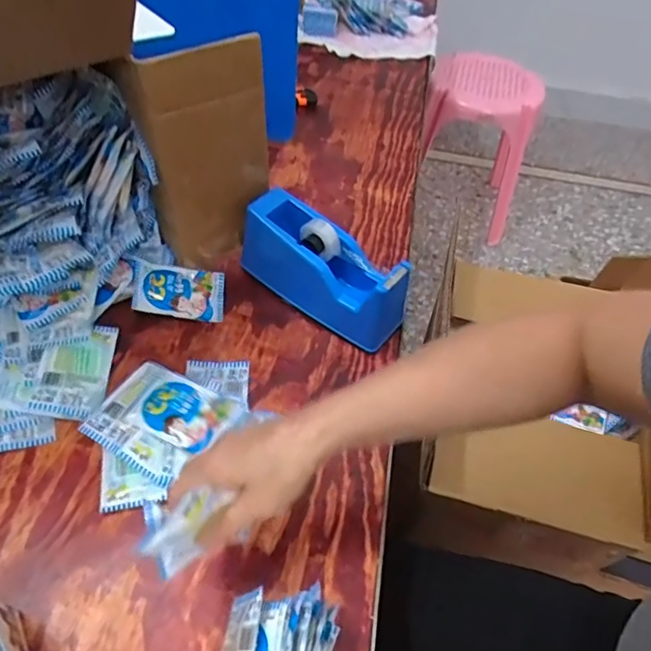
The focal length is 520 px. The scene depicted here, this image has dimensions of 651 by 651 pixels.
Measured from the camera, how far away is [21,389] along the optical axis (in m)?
0.517

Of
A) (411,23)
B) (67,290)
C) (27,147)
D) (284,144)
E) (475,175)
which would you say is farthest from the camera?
(475,175)

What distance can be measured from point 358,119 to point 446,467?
0.658 meters

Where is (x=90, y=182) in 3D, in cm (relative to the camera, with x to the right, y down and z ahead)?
(-23.2, -14.1, 51.7)

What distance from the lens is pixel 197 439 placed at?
0.493m

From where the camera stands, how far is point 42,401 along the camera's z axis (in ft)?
1.704

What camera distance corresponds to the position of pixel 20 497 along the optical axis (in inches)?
18.95

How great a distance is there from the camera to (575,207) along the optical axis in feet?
6.461

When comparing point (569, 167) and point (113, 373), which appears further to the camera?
point (569, 167)

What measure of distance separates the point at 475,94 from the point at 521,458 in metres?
1.280

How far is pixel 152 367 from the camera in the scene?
55.6cm

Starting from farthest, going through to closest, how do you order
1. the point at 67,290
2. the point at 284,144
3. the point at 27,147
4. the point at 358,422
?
1. the point at 284,144
2. the point at 67,290
3. the point at 27,147
4. the point at 358,422

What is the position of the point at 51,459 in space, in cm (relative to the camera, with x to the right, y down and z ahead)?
(-26.3, 12.9, 50.5)

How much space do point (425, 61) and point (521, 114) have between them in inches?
17.62

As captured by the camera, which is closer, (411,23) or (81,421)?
(81,421)

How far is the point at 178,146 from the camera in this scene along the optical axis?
52.3 cm

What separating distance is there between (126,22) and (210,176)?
0.180 m

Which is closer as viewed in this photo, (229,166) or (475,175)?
(229,166)

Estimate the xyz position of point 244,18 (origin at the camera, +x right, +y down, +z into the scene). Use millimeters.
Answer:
(-120, -452, 773)

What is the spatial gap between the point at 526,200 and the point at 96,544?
1875 millimetres

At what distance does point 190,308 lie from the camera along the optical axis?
0.619 metres

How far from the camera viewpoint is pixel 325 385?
1.864 ft

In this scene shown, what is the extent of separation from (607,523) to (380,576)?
0.287 m
